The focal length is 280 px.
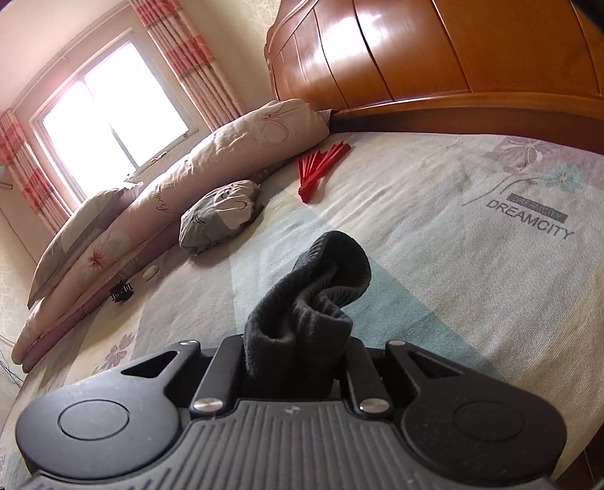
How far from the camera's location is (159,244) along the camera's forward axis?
0.861m

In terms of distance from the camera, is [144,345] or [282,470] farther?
[144,345]

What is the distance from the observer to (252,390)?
0.079m

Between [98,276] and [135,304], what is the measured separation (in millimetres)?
364

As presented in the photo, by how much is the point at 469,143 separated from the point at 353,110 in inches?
18.85

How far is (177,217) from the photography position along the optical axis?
33.00 inches

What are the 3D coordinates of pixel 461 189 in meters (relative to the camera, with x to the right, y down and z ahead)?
(0.200, -0.083, 0.284)

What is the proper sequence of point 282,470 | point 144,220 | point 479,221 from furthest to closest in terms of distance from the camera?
point 144,220, point 479,221, point 282,470

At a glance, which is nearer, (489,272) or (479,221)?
(489,272)

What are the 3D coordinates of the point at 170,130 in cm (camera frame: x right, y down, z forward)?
(-115.1, -120.9, 227.3)

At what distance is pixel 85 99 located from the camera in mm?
1855

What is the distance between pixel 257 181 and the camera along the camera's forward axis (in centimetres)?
84.4

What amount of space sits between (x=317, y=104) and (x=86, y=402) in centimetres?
117.4

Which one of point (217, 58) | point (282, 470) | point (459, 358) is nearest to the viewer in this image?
point (282, 470)

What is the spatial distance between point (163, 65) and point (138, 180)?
111.4cm

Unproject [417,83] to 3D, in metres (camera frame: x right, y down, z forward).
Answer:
(0.260, -0.366, 0.461)

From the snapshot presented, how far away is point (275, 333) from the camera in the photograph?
8.8 cm

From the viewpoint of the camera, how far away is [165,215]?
809 millimetres

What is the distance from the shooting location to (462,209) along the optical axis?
0.842 ft

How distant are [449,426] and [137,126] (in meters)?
2.911

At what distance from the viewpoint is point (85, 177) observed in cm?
217.5

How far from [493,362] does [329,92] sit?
3.158 feet

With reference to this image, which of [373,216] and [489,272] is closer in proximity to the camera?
[489,272]
